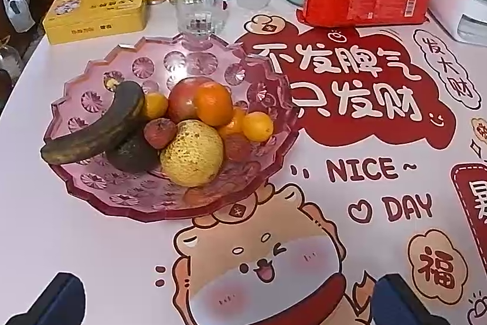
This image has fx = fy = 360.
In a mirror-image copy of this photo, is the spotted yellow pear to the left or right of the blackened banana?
left
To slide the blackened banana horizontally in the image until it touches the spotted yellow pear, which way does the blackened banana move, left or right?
right
